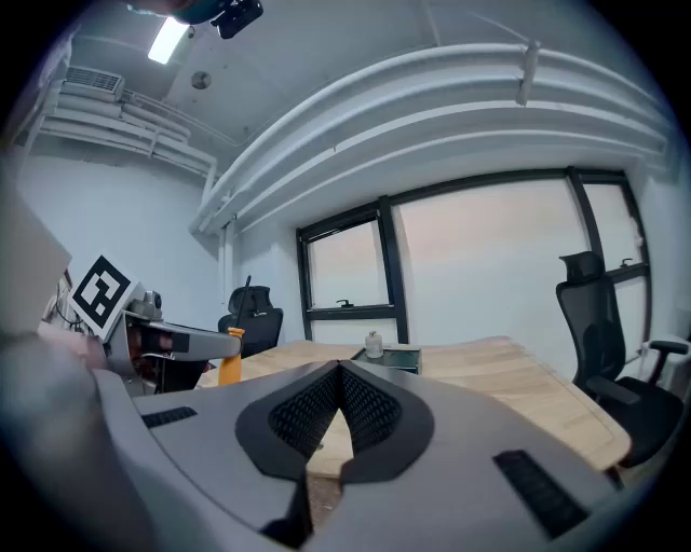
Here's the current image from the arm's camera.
Compute the depth of the spot at pixel x=311, y=381 in camera coordinates. Answer in cm. Just the number.
8.0
What distance separates the spot at pixel x=439, y=214 from the camera (cm)? Just the number.
103.5
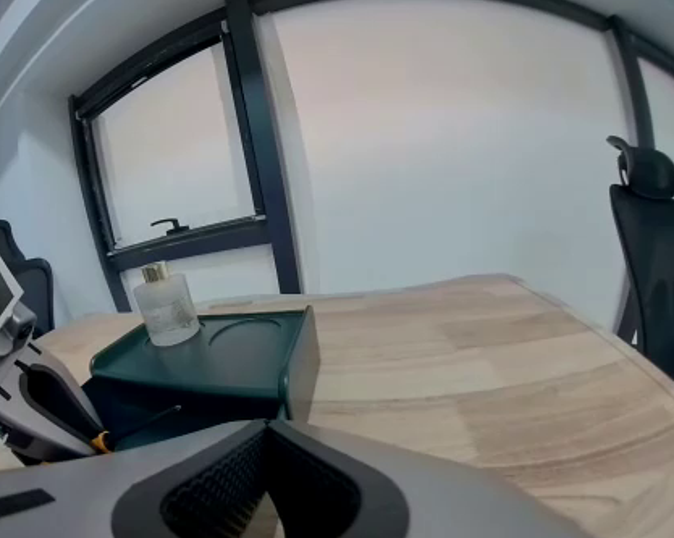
Compute the depth of the spot at pixel x=97, y=225 in camera coordinates. Answer in cm. Just the number.
76.8
What distance separates the spot at pixel x=472, y=201 from the camera (cm)? Just the number.
83.5
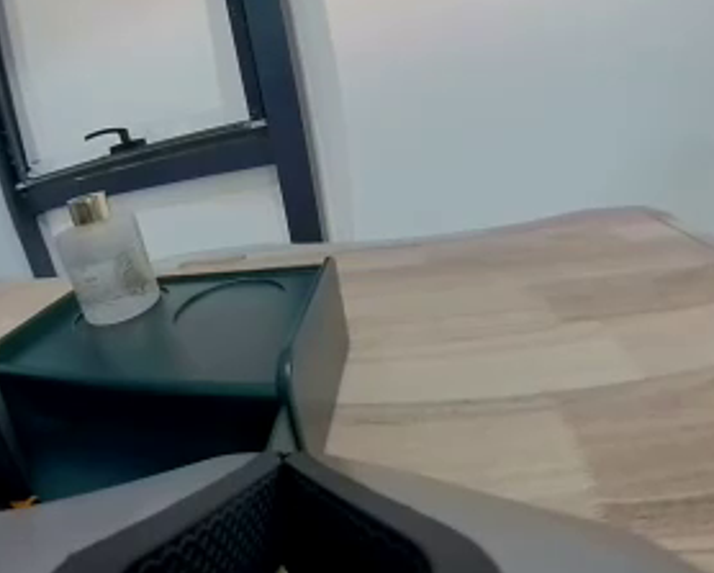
Compute the depth of the spot at pixel x=437, y=430 in camera coordinates. Answer in cm. Just the number.
23.0
What distance separates the spot at pixel x=91, y=250 from the camera (cm)? Just the number.
23.2
